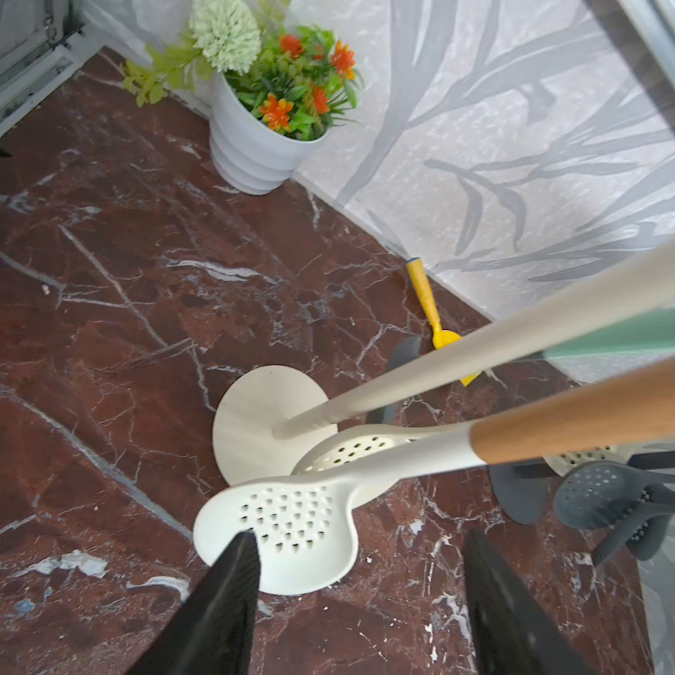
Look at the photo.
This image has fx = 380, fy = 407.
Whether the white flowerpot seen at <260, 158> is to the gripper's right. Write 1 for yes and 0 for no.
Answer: 0
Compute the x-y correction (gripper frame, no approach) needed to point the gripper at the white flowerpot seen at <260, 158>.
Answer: left 4.6 inches, up 2.5 inches
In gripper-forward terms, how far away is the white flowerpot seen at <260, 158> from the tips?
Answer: 15.7 inches
